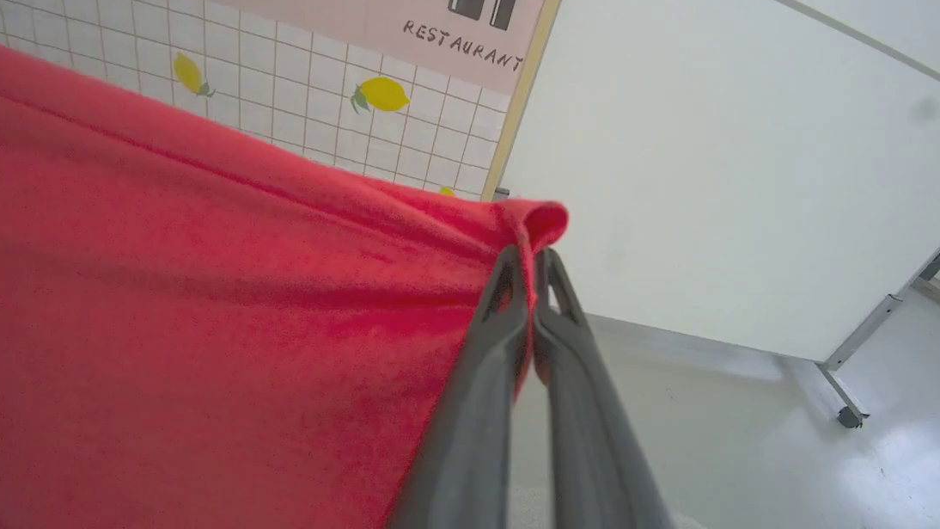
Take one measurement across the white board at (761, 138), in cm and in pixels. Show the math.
True size ~ 77.5 cm
Edges: (675, 330), (815, 20)
Size in pixels = sqrt((815 - 675)**2 + (330 - 20)**2) = 340 px
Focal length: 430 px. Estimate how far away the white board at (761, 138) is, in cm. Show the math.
Distance from the camera = focal length * true size / size in pixels = 430 * 77.5 / 340 = 98.0 cm
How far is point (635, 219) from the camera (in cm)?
96.5
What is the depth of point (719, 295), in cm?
109.4
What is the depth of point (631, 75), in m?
0.802
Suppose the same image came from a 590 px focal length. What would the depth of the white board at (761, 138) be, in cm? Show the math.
Distance from the camera = focal length * true size / size in pixels = 590 * 77.5 / 340 = 134.5 cm
